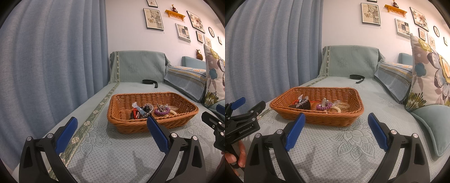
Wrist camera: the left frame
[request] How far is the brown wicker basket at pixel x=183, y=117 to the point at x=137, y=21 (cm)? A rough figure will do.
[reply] Approximately 153 cm.
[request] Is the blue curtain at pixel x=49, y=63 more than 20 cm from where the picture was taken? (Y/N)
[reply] Y.
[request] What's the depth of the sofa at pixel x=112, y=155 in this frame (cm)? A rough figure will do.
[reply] Approximately 16 cm.
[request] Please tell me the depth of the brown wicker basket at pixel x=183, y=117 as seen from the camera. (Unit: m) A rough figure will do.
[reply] Approximately 0.16 m.
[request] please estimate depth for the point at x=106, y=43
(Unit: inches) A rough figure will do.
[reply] Approximately 42 in.
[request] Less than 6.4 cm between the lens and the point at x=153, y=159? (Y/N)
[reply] N.
